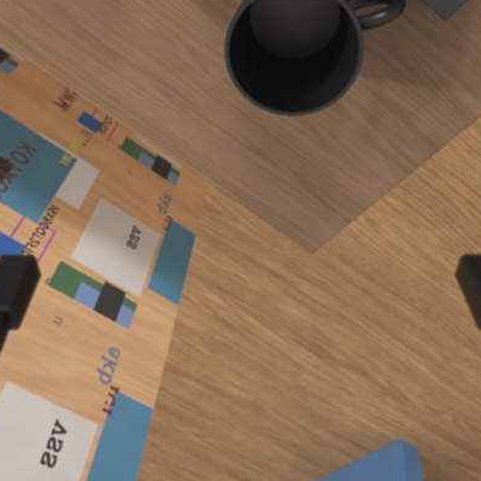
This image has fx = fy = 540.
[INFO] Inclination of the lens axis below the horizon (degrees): 49
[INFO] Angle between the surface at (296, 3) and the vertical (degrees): 90
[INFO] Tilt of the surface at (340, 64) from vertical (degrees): 6
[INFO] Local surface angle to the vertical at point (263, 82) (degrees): 5
